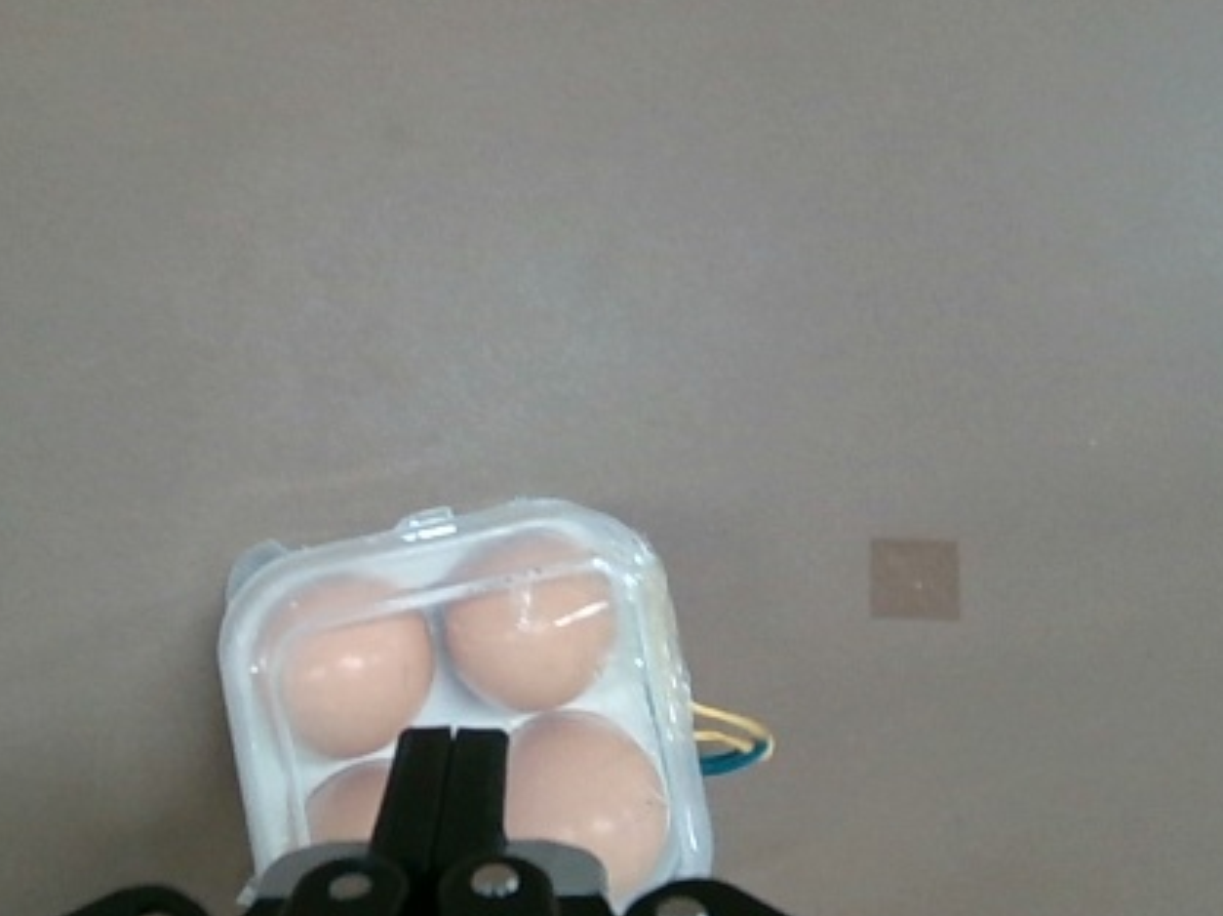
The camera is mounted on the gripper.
Question: How wide must the gripper open to fit around the brown egg at (531, 645)? A rough figure will do.
Answer: 0.04 m

Question: Depth reading at the brown egg at (531, 645)? A rough figure will do.
Answer: 0.25 m

